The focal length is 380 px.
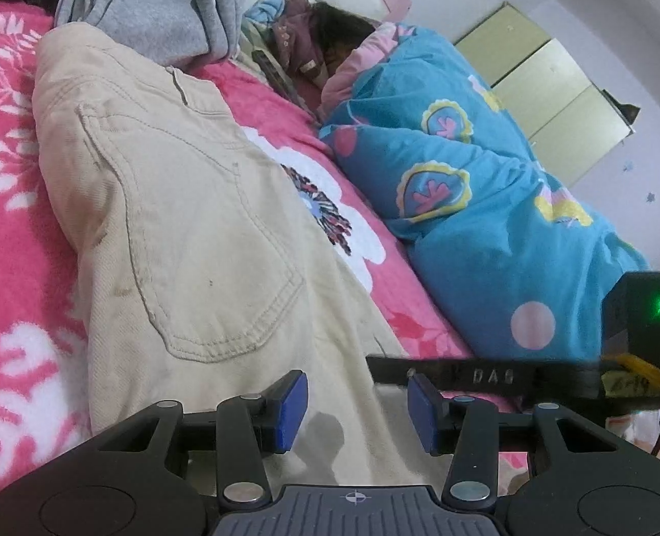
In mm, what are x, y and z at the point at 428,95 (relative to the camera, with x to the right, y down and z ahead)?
(178, -326, 650)

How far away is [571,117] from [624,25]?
116.0 centimetres

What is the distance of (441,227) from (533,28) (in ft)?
6.650

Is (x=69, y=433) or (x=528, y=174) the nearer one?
(x=69, y=433)

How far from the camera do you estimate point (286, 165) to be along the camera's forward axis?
44.1cm

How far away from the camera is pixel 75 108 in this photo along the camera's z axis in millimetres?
127

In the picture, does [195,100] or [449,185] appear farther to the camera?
[449,185]

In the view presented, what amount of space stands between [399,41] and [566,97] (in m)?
1.546

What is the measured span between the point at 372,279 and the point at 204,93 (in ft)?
0.830

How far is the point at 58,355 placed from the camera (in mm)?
104

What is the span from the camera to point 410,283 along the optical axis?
49.0 centimetres

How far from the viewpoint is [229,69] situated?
51.2cm

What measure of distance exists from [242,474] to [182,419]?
3.2 cm

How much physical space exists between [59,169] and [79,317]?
0.198 ft

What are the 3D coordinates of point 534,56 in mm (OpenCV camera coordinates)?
(1107, -1208, 1678)

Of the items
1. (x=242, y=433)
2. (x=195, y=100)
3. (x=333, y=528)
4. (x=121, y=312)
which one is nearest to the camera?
(x=333, y=528)

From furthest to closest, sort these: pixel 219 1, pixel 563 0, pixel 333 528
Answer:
1. pixel 563 0
2. pixel 219 1
3. pixel 333 528

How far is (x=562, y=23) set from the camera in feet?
6.166

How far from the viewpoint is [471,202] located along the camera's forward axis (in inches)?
20.33

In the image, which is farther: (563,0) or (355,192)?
(563,0)

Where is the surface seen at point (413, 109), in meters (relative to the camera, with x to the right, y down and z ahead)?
(0.144, -0.287, 0.636)

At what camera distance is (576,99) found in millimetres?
1650

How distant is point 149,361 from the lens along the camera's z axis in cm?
11.0
